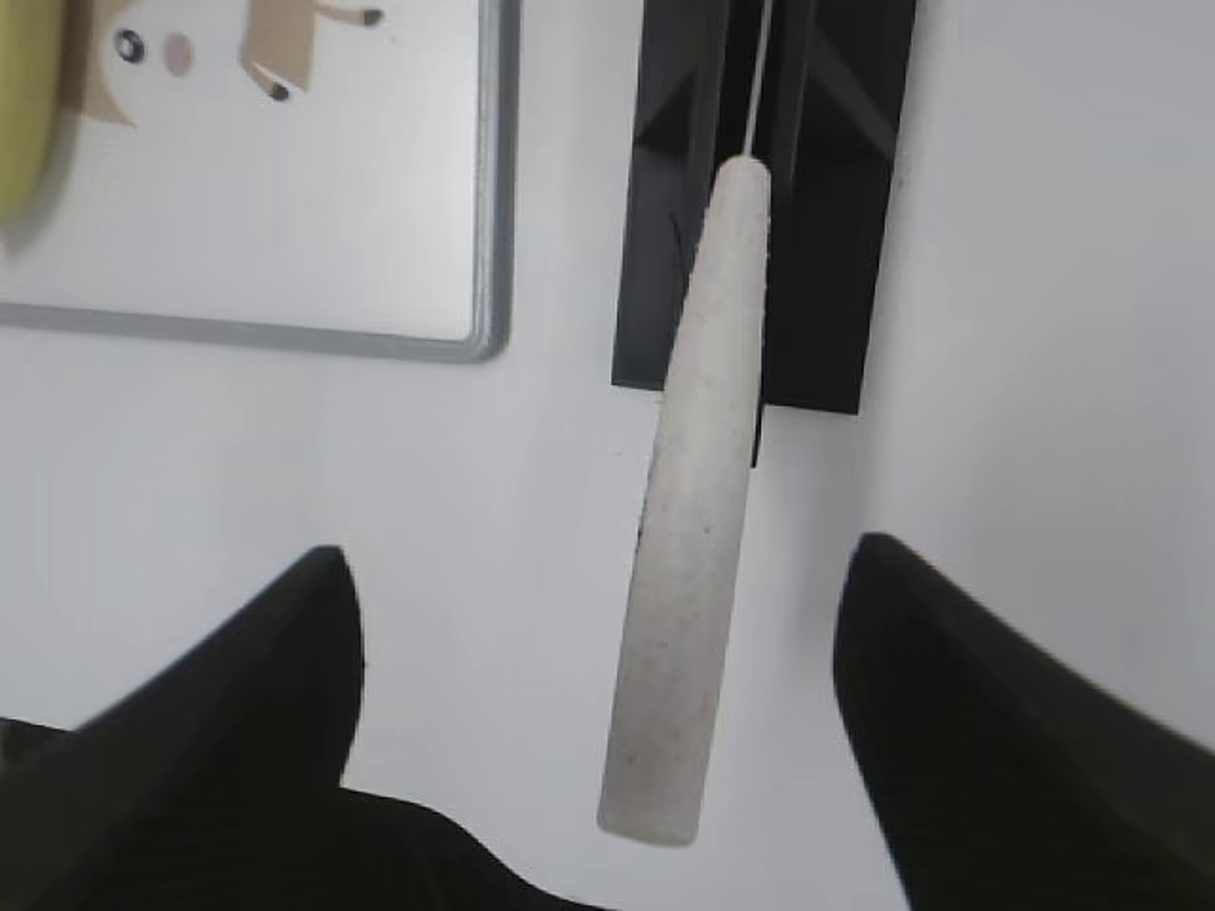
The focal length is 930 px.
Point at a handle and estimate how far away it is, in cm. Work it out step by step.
Position in the image: (693, 534)
Edges: (645, 844), (744, 156)
Size in pixels = √((744 − 645)² + (844 − 156)²) = 695 px
True size ≈ 12.7 cm
Distance from the camera = focal length × true size / size in pixels = 930 × 12.7 / 695 = 17.0 cm
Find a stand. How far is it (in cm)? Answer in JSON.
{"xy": [836, 228], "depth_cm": 28.2}
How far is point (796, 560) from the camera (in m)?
0.31
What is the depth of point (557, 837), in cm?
33.8
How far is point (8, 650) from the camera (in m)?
0.36
